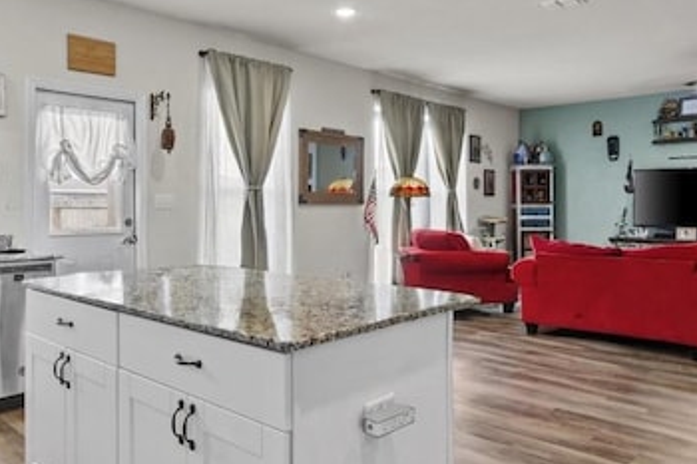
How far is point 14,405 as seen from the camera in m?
3.56

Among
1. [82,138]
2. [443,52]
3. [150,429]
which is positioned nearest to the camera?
[150,429]

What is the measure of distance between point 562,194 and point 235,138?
235 inches

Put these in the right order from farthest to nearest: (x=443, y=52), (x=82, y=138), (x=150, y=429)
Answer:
(x=443, y=52) → (x=82, y=138) → (x=150, y=429)

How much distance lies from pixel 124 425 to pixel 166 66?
12.0 ft

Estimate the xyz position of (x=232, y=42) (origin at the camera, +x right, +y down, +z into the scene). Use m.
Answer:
(-1.04, -1.67, 5.39)

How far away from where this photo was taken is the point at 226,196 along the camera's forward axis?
5.42 m

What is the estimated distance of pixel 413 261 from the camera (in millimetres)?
6421

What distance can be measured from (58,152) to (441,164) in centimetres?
500

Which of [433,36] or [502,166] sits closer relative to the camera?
[433,36]

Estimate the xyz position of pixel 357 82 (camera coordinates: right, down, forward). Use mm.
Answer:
(83, -1655, 6848)

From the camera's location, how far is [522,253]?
32.0ft

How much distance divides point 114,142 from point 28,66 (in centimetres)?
77

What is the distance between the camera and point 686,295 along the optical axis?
189 inches

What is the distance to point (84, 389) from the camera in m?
2.05

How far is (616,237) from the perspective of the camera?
8699mm

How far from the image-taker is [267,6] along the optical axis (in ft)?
15.4

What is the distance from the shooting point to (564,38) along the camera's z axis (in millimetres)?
5785

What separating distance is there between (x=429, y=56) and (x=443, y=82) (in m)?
1.39

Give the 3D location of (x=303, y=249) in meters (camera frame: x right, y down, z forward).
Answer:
(-0.46, 0.18, 6.20)

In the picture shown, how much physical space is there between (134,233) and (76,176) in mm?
626

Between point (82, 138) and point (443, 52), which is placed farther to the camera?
point (443, 52)

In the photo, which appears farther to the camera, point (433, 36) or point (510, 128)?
point (510, 128)
